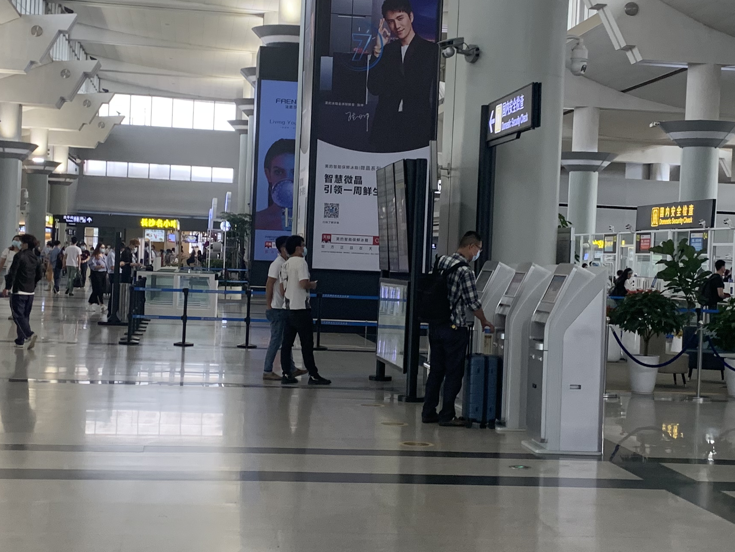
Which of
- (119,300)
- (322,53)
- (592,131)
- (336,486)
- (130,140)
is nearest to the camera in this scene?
(336,486)

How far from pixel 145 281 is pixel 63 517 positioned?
1284 cm

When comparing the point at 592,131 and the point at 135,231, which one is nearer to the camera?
the point at 592,131

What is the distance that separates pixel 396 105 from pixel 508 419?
5.76 m

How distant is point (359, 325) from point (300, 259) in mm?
4796

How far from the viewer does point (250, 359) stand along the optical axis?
15972mm

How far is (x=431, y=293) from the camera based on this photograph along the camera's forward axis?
10.3 metres

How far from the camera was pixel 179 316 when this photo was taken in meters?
22.8

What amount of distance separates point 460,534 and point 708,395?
9058 mm

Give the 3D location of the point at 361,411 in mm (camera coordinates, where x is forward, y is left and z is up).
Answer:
(11087, 51, -1216)

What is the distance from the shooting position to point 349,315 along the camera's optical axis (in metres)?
15.9

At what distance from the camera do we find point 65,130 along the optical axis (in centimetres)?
5227

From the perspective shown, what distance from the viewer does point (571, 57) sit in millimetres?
32642

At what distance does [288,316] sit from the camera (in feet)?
44.3

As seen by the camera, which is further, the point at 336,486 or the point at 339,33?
the point at 339,33

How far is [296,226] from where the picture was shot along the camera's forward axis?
16.4 m

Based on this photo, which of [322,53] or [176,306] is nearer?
[322,53]

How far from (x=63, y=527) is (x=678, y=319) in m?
9.96

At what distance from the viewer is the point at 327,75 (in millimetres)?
15051

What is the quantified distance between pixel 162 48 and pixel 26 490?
5057 centimetres

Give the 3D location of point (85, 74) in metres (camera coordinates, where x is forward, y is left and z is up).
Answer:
(40.84, 9.32, 6.67)

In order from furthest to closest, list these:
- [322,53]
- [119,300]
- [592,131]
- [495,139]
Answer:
1. [592,131]
2. [119,300]
3. [322,53]
4. [495,139]

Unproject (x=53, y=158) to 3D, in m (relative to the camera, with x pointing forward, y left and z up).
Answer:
(56.45, 14.31, 5.37)
